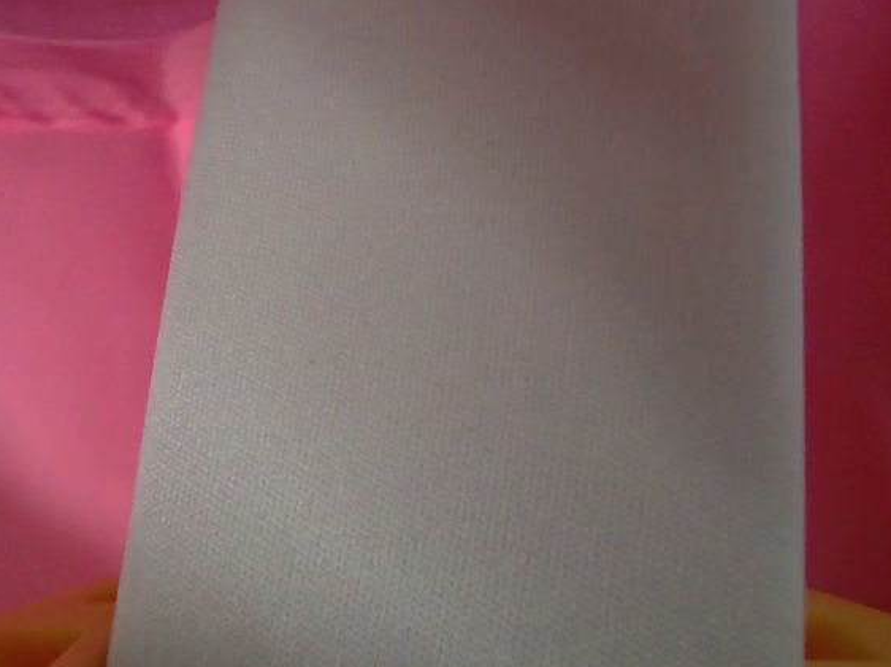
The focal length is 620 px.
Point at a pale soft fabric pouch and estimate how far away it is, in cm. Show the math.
Location: (478, 366)
Edge pixels: (159, 350), (801, 350)
Size in pixels = 801 - 159 = 642 px
Physical size ≈ 6.6 cm
Depth = focal length × physical size / size in pixels = 620 × 6.6 / 642 = 6.4 cm
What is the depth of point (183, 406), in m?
0.07
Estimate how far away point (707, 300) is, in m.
0.06
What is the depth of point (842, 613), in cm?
6.9
